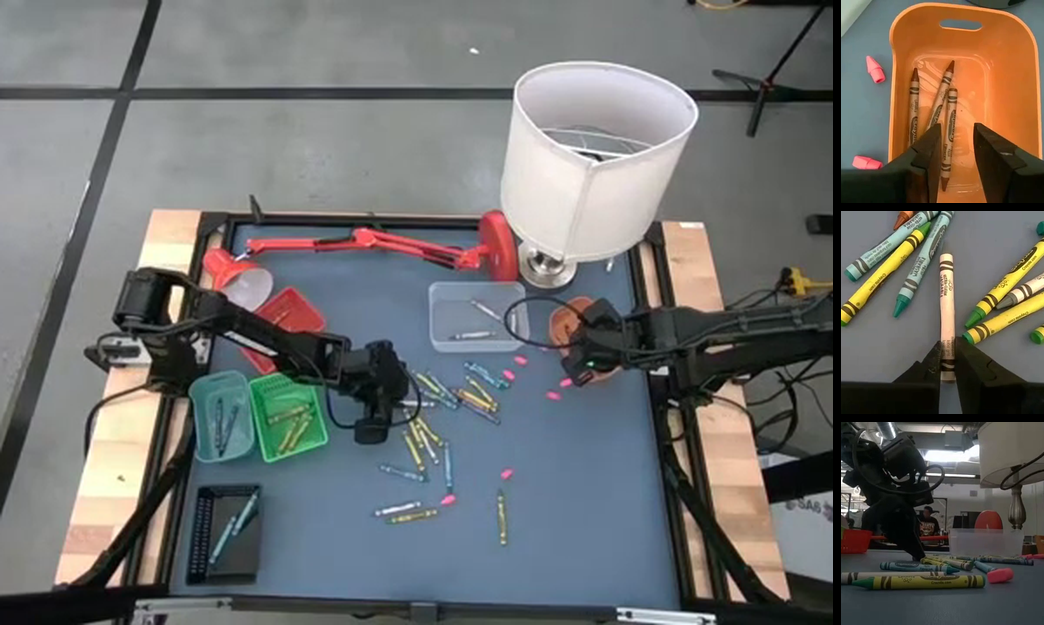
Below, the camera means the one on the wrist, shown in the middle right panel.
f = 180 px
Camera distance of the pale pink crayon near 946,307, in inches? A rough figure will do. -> 4 in
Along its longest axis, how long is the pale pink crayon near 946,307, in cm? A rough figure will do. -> 7 cm
